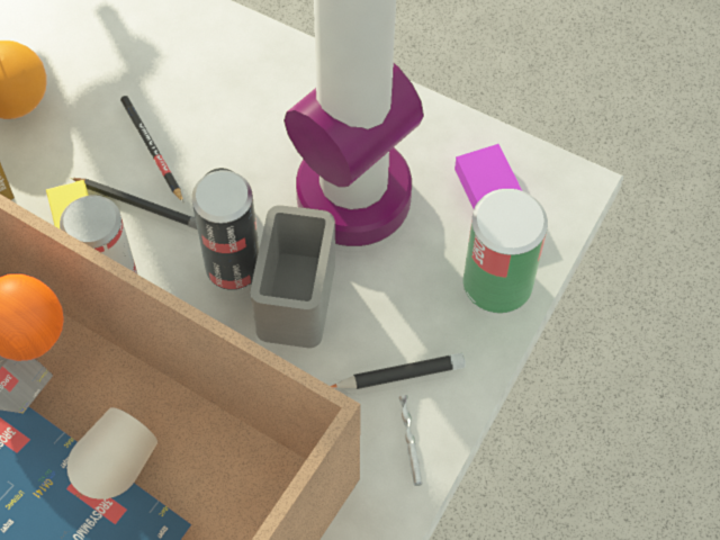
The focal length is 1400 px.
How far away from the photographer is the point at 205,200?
1.209 m

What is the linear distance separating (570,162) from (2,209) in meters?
0.557

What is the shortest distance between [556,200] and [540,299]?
0.111m

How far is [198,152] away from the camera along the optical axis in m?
1.392

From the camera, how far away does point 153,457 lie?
123.6 cm

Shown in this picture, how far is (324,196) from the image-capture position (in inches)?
52.25

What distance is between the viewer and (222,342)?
1116mm

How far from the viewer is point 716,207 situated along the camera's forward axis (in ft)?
8.076

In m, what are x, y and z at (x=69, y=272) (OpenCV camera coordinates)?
(-0.249, 0.002, 1.196)

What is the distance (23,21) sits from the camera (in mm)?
1468

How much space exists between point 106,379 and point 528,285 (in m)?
0.393

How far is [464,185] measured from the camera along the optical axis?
53.80 inches

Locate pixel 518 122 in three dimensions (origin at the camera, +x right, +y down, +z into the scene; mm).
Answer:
(287, -269, 2546)

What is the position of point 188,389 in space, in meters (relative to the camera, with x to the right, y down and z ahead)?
(-0.155, 0.108, 1.267)

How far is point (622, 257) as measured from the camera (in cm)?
241.4

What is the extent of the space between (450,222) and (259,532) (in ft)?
1.423

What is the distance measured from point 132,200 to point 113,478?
306 mm
